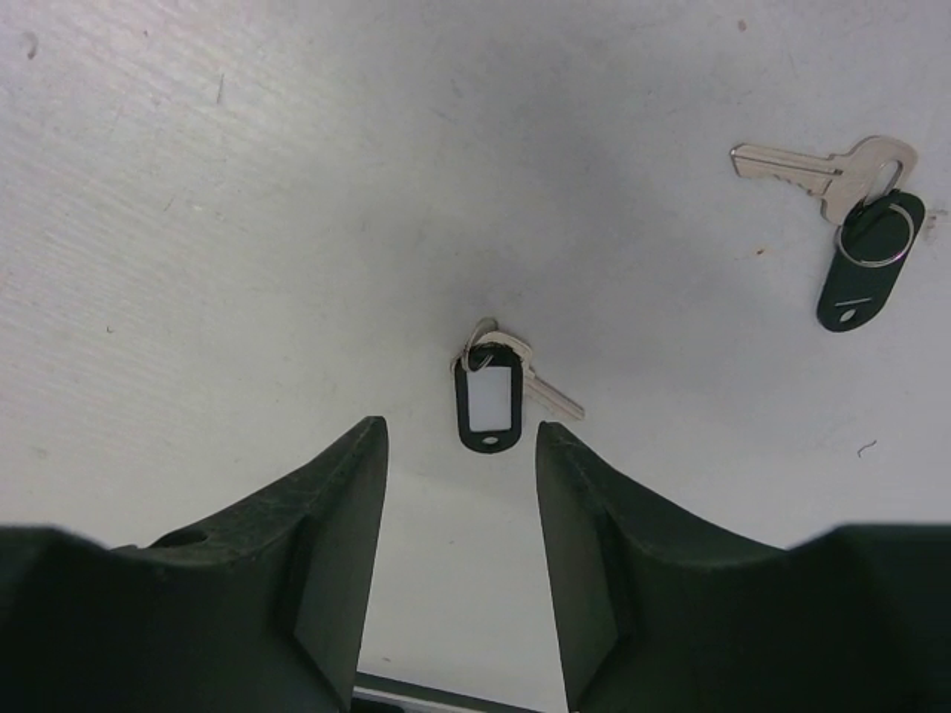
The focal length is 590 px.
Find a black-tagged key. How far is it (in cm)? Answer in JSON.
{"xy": [877, 236], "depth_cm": 16.8}
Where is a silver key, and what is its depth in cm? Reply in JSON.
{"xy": [840, 178], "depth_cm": 15.9}
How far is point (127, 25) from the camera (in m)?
0.124
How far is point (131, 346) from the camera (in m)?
0.174
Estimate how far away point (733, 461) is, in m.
0.231
